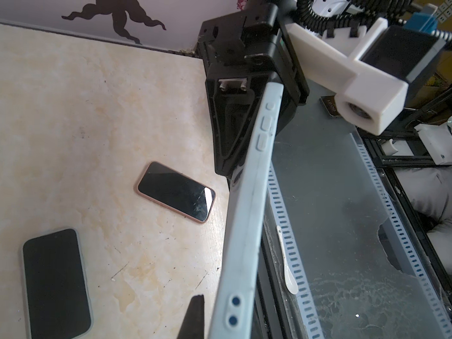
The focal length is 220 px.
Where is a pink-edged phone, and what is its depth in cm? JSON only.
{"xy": [170, 189], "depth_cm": 43.4}
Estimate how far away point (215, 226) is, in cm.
43.9
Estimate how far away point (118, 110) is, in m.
0.485
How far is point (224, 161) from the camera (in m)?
0.194
